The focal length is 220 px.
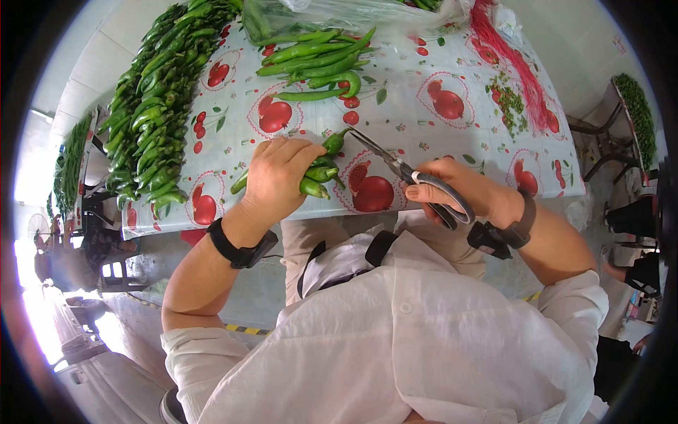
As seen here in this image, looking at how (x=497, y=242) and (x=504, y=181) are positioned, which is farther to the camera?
(x=504, y=181)

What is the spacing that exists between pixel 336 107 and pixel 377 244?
0.232 meters

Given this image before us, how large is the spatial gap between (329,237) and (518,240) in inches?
16.68

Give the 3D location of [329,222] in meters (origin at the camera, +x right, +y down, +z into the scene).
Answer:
(-0.039, 0.031, 0.611)

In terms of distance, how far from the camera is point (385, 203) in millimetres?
312

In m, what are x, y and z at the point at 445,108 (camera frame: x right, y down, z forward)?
(0.172, -0.175, 0.308)

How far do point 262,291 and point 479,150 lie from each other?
3.801ft

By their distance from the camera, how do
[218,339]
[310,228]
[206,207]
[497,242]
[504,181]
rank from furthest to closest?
[310,228] → [206,207] → [504,181] → [497,242] → [218,339]

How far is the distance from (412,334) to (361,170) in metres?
0.231

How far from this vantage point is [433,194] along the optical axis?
0.705ft

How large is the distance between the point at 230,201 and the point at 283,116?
0.170 meters

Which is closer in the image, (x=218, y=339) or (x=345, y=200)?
(x=218, y=339)

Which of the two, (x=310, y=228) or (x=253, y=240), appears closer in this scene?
(x=253, y=240)

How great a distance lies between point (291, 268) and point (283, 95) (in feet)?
1.226

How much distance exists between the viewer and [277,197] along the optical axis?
247 mm

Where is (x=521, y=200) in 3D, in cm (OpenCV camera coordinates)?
(20.1, -1.3, 18.3)

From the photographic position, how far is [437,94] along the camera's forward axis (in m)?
0.309

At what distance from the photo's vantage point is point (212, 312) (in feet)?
0.789

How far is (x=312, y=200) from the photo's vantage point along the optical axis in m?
0.319

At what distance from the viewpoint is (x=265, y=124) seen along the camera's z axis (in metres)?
0.332

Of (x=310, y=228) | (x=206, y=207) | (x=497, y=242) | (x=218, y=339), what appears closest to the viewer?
(x=218, y=339)

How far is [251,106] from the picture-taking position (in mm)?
336

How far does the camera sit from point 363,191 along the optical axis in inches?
12.40
